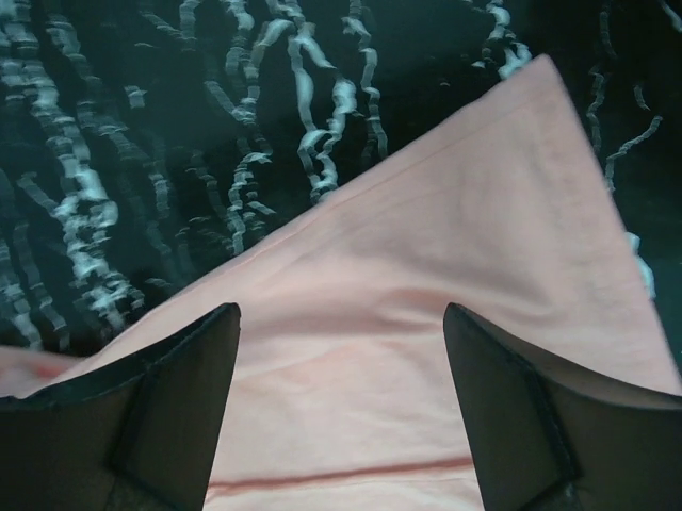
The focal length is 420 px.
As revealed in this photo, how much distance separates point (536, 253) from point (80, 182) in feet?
1.143

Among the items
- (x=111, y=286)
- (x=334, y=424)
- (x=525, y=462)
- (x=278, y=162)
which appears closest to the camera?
(x=525, y=462)

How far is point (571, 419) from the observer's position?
0.067 meters

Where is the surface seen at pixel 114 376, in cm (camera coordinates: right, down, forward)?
(-4.7, 2.4, 8.4)

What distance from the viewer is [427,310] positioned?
29.0 cm

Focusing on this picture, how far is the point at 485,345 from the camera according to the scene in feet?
0.352

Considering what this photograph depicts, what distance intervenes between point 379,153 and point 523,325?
149mm

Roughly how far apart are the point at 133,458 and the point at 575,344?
0.274 meters

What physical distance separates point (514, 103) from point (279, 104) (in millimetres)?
151

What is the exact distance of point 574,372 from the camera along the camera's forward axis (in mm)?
87

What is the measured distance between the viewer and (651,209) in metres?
0.247

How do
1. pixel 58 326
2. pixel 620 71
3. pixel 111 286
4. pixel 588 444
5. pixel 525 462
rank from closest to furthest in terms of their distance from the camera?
1. pixel 588 444
2. pixel 525 462
3. pixel 620 71
4. pixel 111 286
5. pixel 58 326

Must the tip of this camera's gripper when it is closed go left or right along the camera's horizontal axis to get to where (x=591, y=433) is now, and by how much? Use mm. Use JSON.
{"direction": "right", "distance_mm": 39}

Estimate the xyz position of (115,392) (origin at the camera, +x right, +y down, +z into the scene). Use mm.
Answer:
(-41, 23, 73)

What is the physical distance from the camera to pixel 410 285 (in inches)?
11.38

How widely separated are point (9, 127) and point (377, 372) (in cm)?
35.8

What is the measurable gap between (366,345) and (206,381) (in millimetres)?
203

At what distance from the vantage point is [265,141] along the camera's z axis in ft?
0.957

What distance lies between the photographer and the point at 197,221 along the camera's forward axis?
318 millimetres

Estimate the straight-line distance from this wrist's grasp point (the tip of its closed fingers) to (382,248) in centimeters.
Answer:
14.4

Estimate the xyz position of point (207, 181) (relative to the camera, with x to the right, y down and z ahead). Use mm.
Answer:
(-102, -58, 309)

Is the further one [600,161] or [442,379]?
[442,379]

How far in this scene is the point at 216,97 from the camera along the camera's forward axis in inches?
11.53

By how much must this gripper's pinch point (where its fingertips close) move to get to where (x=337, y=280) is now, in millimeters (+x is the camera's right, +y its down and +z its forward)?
(-4, -5, 152)

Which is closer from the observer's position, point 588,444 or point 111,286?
point 588,444

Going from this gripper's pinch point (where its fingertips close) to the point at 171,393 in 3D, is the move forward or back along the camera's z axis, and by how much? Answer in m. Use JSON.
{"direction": "back", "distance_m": 0.058}
